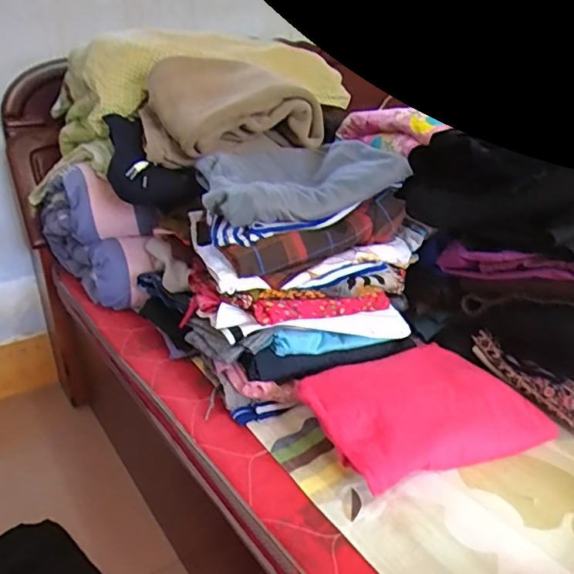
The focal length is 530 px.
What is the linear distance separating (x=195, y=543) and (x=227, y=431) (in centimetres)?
48.2

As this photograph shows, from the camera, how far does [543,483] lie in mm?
545

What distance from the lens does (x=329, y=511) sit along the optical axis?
20.98 inches

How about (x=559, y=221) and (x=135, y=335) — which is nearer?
(x=559, y=221)

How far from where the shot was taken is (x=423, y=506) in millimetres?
521

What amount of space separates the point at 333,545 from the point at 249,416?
22.5cm

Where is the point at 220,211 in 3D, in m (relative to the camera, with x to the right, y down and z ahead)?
(-0.083, -0.095, 0.659)

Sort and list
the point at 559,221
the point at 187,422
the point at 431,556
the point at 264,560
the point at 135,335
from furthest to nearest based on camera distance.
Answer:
the point at 135,335 > the point at 187,422 > the point at 559,221 > the point at 264,560 > the point at 431,556

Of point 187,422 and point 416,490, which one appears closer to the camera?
point 416,490

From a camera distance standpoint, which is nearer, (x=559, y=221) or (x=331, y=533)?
(x=331, y=533)

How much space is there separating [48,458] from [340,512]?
138.0 centimetres

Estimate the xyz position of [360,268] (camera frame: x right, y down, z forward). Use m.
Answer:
(0.103, -0.026, 0.736)

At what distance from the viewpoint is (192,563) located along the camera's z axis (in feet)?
3.30

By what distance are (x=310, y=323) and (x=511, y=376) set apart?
0.911 feet

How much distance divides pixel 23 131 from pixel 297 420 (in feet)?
3.48

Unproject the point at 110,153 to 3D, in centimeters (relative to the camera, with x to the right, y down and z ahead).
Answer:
(-32.3, -24.5, 96.6)

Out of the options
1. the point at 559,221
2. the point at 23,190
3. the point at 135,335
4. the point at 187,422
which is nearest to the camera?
the point at 559,221

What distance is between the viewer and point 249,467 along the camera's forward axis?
0.61 metres

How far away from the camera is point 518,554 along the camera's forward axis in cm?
46.0

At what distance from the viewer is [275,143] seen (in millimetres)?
953

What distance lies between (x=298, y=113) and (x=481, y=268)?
41.1 cm

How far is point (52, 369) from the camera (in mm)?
1719

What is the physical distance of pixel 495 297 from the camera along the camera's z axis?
2.359 feet
